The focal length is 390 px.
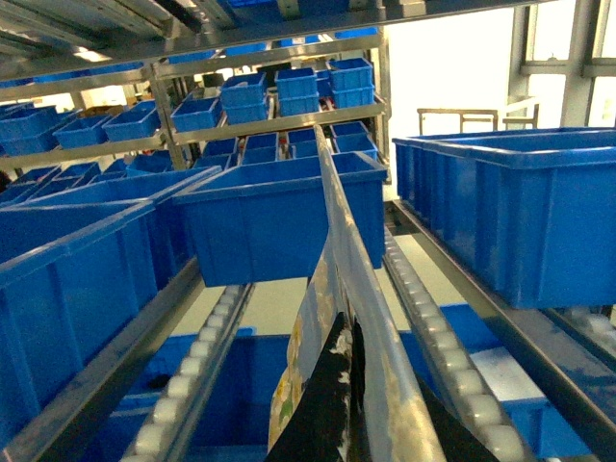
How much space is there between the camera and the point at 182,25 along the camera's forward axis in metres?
0.86

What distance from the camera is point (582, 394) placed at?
316 mm

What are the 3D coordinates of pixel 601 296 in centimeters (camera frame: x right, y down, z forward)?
(31.8, 6.5, 42.9)

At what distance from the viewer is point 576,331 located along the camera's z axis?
15.83 inches

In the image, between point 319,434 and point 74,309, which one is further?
point 74,309

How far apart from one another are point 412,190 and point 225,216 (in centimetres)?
44.8

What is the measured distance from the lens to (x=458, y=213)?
0.60m

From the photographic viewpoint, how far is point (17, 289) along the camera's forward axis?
0.37 meters

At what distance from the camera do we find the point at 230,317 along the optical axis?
2.088 feet

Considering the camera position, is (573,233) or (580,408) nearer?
(580,408)

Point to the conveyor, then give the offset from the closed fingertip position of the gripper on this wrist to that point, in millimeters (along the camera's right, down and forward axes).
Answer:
[443, 357], offset (135, 114, 341)

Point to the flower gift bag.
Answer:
[327,319]

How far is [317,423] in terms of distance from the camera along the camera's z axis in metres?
0.06

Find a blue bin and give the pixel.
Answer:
(280,217)

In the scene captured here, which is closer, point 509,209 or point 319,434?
point 319,434

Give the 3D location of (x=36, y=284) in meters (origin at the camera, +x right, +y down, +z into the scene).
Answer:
(-0.289, 0.047, 0.394)

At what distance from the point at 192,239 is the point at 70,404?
1.004 ft

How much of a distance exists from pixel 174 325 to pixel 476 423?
46.0cm

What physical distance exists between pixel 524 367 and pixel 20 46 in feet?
3.66

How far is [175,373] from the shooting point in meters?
0.47
